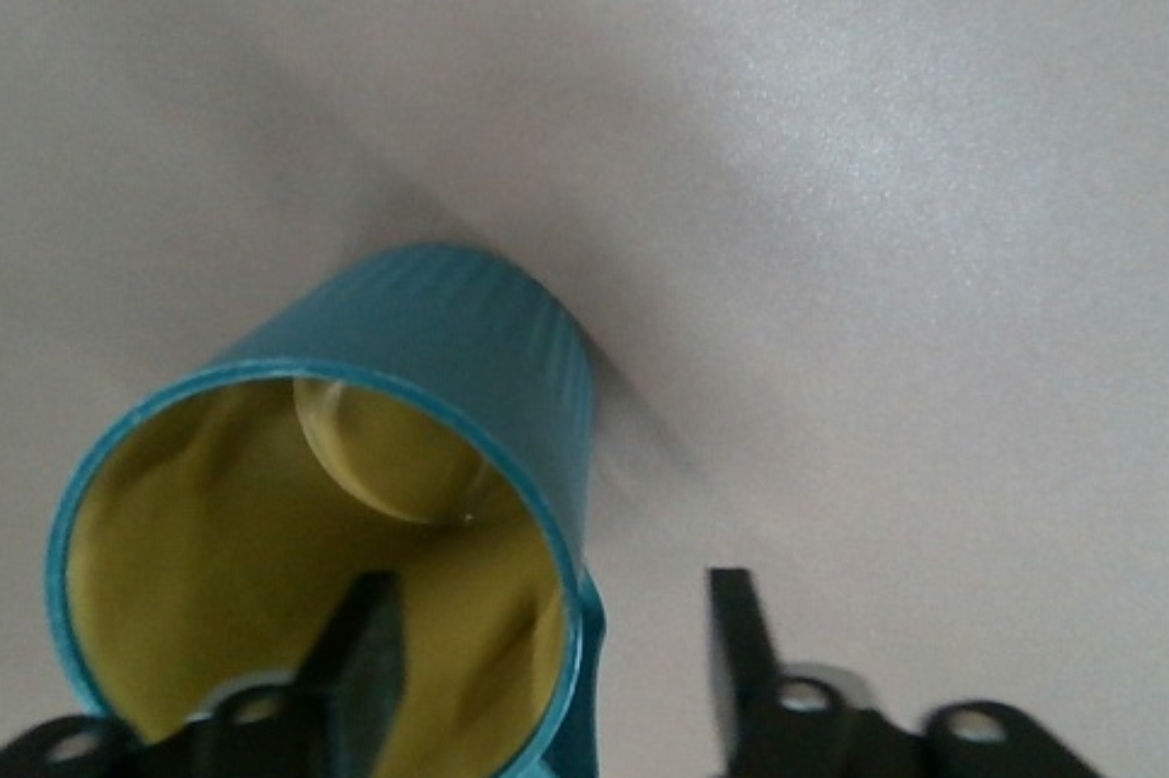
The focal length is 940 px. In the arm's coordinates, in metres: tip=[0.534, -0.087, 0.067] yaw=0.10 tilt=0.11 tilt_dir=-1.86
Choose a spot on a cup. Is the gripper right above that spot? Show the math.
Cup: at (355, 515)
Spot straight below the gripper: (552, 614)
Error right in the picture ≈ -0.053 m
Error up in the picture ≈ -0.011 m, ignoring height (the point only appears above the landing spot because of the viewpoint)
Picture right, in the arm's axes = (cos(yaw), sin(yaw)) = (cos(0.10), sin(0.10)) = (0.995, 0.100)
Picture up, in the arm's axes = (-sin(yaw), cos(yaw)) = (-0.100, 0.995)
Move = error right × picture right + error up × picture up = -0.053 × (0.995, 0.100) + (-0.011) × (-0.100, 0.995) = (-0.052, -0.016) m
New position = tip + move = (0.534, -0.087) + (-0.052, -0.016) = (0.482, -0.103) m
Length of the move = √((-0.052)² + (-0.016)²) = 0.054 m
Lined up (within 0.02 m)? 0.054 ≥ 0.02, so no
